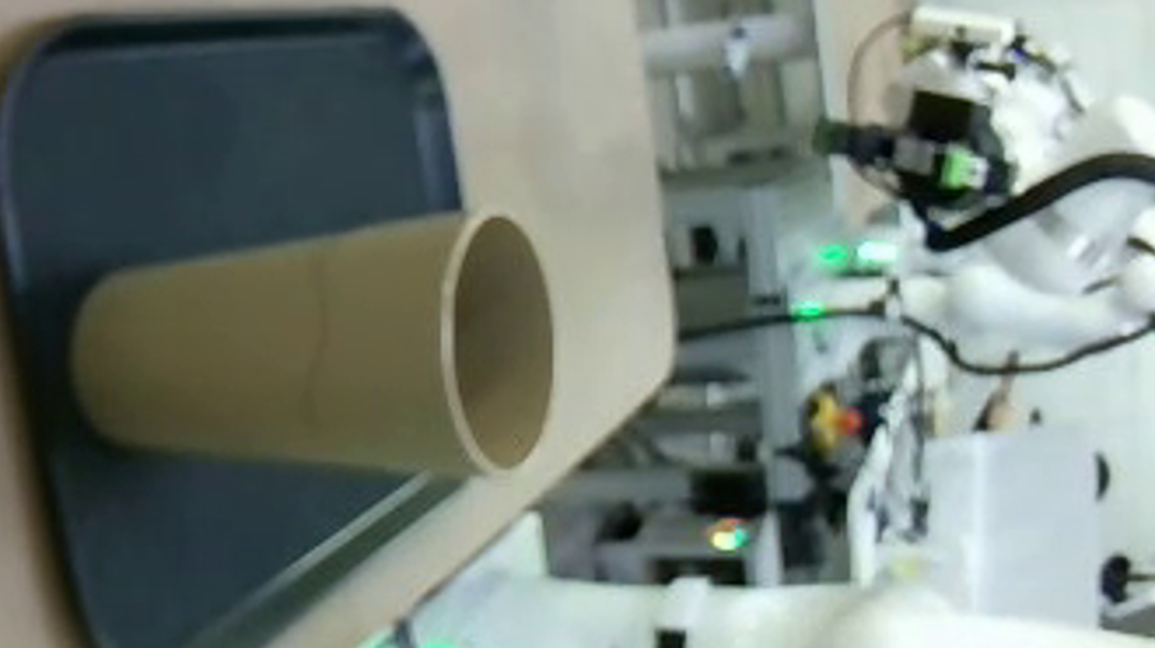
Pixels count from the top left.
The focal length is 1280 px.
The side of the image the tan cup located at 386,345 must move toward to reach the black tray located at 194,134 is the left.
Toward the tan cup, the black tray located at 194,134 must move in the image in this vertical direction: down.
